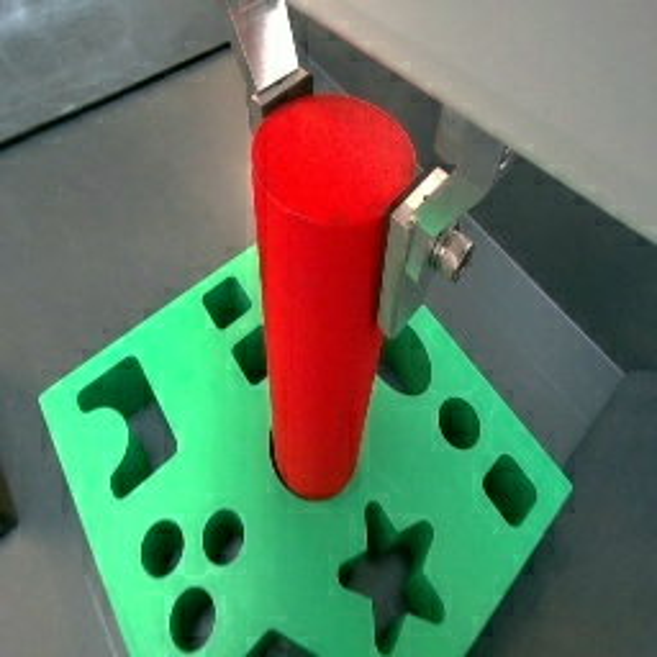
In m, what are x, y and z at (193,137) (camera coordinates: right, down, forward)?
(-0.134, -0.151, 0.420)

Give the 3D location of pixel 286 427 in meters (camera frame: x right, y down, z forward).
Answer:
(-0.016, 0.034, 0.183)

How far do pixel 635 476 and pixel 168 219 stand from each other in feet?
1.289

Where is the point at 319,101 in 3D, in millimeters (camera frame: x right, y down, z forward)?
(-1, -57, 134)

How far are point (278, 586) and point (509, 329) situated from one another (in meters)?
0.251

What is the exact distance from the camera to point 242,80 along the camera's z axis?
466mm

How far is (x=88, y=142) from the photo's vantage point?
16.03 inches

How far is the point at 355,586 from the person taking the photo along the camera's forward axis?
0.252 meters

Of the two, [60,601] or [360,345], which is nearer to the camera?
[360,345]

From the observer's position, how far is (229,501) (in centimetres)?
22.1

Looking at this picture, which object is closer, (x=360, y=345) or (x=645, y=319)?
(x=360, y=345)

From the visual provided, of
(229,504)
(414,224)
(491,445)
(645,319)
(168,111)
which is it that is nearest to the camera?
(414,224)

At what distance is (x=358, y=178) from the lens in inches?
4.64

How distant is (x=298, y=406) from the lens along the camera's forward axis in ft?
0.547

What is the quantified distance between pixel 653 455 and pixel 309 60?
45.4cm

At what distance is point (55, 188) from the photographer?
0.378 meters

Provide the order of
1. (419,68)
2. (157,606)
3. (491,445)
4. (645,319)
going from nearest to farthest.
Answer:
(419,68) < (157,606) < (491,445) < (645,319)

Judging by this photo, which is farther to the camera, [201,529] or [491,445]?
[491,445]

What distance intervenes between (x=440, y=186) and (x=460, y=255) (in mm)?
15

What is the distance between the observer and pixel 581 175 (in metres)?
0.067

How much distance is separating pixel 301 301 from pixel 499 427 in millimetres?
177

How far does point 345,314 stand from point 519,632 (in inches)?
7.55

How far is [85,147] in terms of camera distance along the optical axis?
40.4 centimetres
